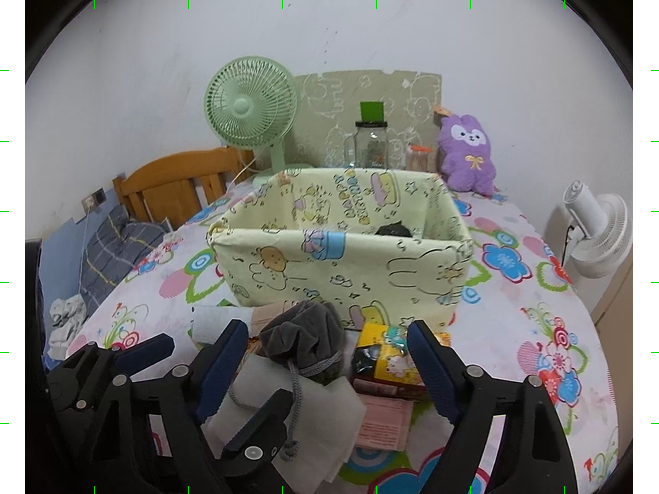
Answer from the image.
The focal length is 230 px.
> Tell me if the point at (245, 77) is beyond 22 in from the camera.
No
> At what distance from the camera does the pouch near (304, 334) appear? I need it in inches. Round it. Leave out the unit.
6
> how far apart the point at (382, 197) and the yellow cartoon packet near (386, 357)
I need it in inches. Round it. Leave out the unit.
7
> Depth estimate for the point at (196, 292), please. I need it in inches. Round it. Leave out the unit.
10
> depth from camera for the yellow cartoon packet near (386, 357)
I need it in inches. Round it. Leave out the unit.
6
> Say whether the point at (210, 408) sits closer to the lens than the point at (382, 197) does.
Yes
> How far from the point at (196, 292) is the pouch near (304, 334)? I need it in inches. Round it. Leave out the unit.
8
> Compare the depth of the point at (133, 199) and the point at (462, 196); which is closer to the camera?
point at (462, 196)
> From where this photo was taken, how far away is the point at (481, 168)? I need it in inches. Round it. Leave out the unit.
16
